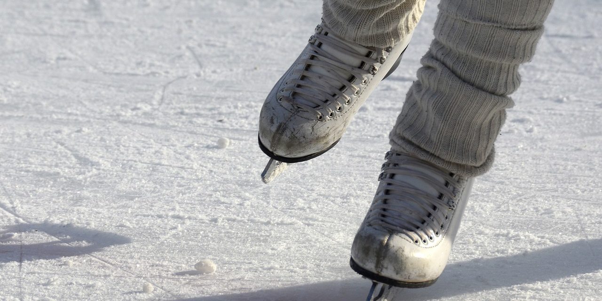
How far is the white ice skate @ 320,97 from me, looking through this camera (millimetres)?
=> 1096
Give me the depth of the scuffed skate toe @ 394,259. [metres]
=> 0.969
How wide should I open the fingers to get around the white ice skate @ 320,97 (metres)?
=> 0.091
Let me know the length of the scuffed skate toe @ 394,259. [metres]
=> 0.091
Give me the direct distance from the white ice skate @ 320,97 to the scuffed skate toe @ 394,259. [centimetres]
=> 22.1
